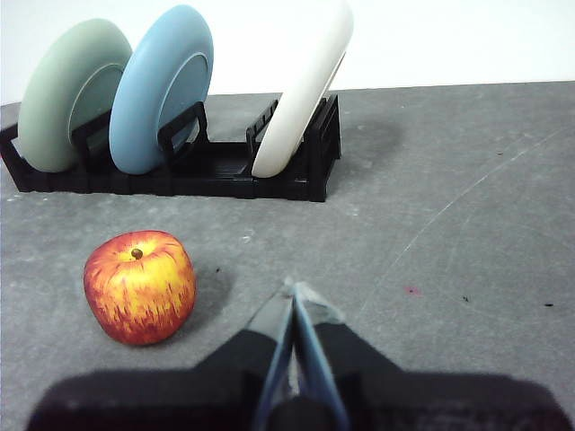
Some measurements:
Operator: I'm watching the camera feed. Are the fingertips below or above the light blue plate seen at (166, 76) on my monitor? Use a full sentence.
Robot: The fingertips appear below the light blue plate seen at (166, 76) in the shot.
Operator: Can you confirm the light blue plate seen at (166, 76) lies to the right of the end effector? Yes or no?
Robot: no
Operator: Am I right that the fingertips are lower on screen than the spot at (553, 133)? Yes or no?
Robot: Yes.
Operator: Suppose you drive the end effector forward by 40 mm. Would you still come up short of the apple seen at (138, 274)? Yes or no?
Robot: yes
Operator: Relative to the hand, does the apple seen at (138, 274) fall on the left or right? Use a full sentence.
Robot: Relative to my fingers, the apple seen at (138, 274) is on my left.
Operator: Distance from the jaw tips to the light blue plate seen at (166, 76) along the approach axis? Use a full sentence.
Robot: The forward distance from the fingertips along the approach axis to the light blue plate seen at (166, 76) is 30.1 cm.
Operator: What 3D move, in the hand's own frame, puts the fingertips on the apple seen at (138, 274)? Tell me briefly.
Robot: Go 9.6 cm left, 5.3 cm down and 10.6 cm forward.
